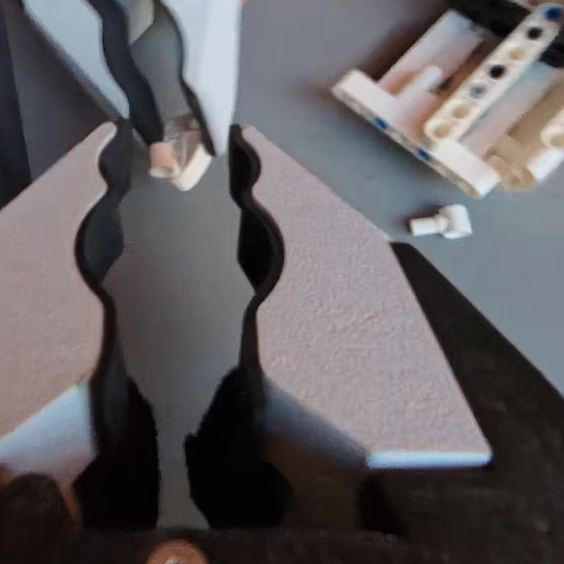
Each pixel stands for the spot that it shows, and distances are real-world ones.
the spot at pixel (450, 485) distance from the spot at pixel (39, 90):
7.9 in
Euclidean distance the spot at pixel (25, 468) to the spot at pixel (350, 434):
1.5 in
direct distance the spot at pixel (92, 394)–the spot at pixel (179, 495):
4.5 in
the spot at pixel (43, 209) observed depth:
3.8 in
depth to the spot at pixel (450, 485):
2.7 in
the spot at pixel (92, 394) camera distance:
2.8 in
distance from camera to the spot at pixel (39, 90):
8.0 in
sensor-to-spot at pixel (350, 434) distance:
2.8 in
